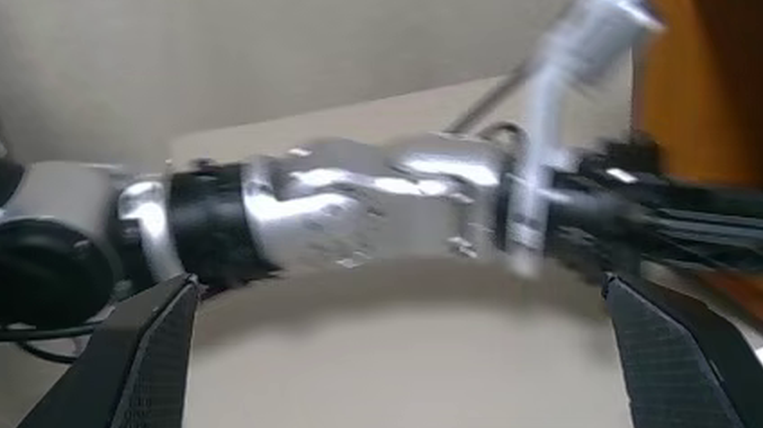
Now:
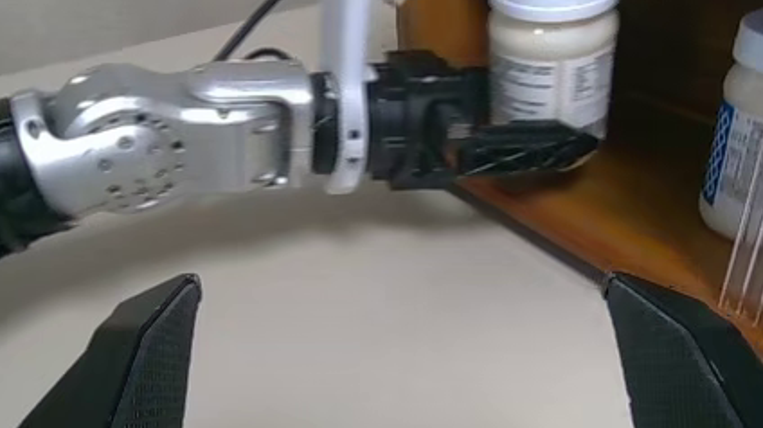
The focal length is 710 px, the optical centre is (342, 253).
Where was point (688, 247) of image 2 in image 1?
out of view
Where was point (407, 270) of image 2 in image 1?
hidden
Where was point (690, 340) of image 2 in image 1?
on the gripper
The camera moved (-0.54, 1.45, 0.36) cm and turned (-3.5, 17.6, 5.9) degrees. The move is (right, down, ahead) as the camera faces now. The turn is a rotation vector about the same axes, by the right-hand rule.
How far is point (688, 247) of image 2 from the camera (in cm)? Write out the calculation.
Same point in image 1: out of view, so can't triangulate
Depth: about 29.3 cm
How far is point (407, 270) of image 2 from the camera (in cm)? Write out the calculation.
Same point in image 1: hidden, so can't triangulate
Depth: about 33.3 cm
